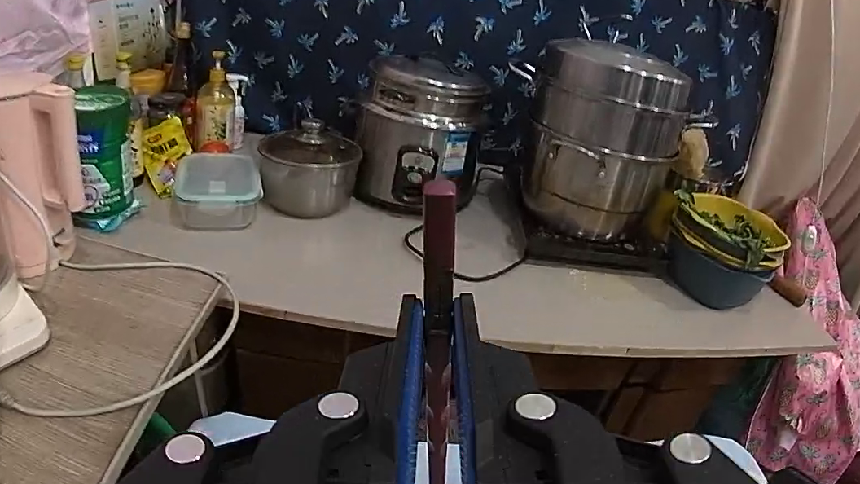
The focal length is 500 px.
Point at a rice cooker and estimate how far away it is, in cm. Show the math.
Position in the image: (419, 129)
Edge pixels: (356, 123), (478, 144)
Size in pixels = √((478 − 356)² + (144 − 123)²) = 124 px
Real size ≈ 22.7 cm
Distance from the camera = focal length × real size / size in pixels = 500 × 22.7 / 124 = 91.5 cm
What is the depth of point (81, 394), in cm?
36.5
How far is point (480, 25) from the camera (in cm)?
106.8
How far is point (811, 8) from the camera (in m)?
0.901
